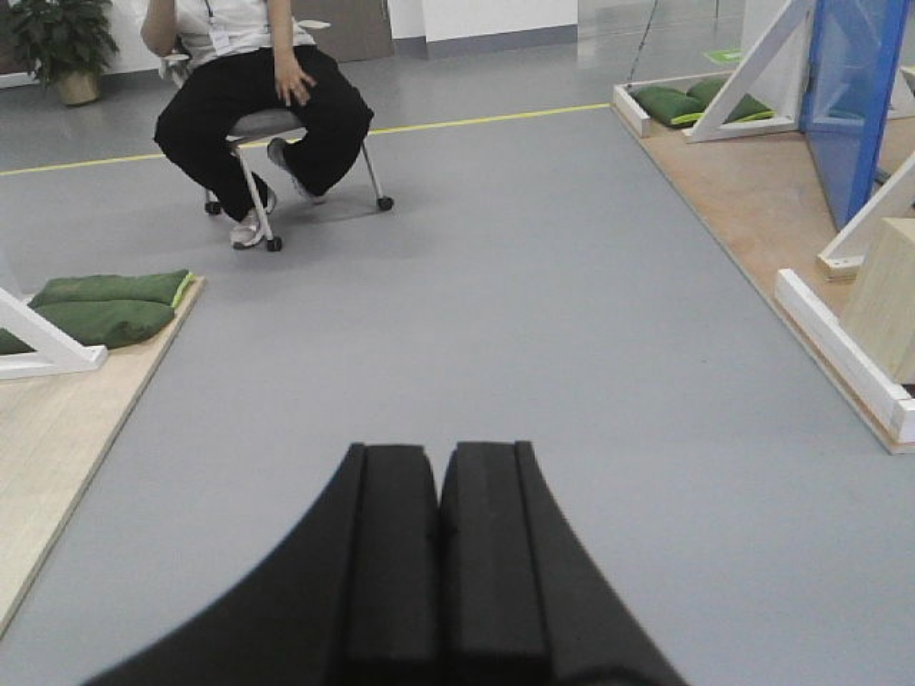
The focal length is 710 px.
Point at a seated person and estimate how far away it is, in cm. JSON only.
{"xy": [258, 85], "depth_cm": 213.4}
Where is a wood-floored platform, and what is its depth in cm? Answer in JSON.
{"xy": [744, 216], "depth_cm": 214.2}
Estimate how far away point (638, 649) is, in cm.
9.5
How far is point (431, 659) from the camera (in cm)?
8.9
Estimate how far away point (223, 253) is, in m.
2.384
